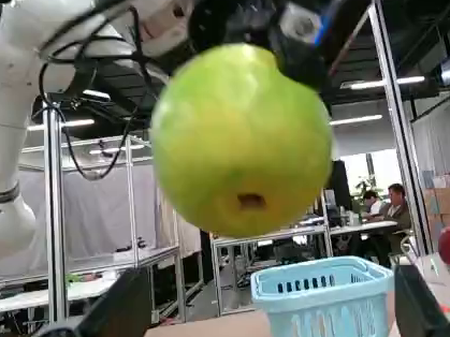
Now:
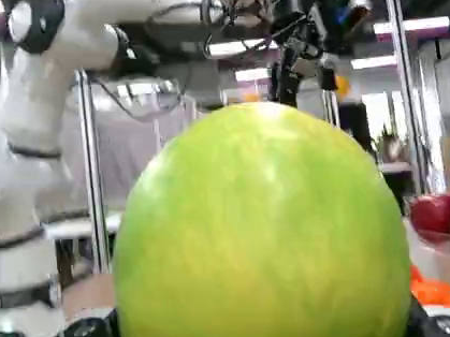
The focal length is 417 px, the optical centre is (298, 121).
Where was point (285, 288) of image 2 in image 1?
moved
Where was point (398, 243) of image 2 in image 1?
moved
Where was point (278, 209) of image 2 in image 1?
moved
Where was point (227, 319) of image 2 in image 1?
moved
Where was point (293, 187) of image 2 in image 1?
moved
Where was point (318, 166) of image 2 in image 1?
moved
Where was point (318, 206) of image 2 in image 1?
moved
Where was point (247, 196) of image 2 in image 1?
moved
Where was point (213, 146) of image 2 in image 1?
moved
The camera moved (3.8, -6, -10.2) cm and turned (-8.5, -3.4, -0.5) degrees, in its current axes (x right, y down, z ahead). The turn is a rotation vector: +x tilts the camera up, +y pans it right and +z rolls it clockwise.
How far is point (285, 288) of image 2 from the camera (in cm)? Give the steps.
Same point in image 1: it moved, so can't triangulate
Estimated depth ≈ 8.1 cm
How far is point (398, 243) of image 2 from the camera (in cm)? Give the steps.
Same point in image 1: it moved, so can't triangulate
Estimated depth ≈ 10.0 cm
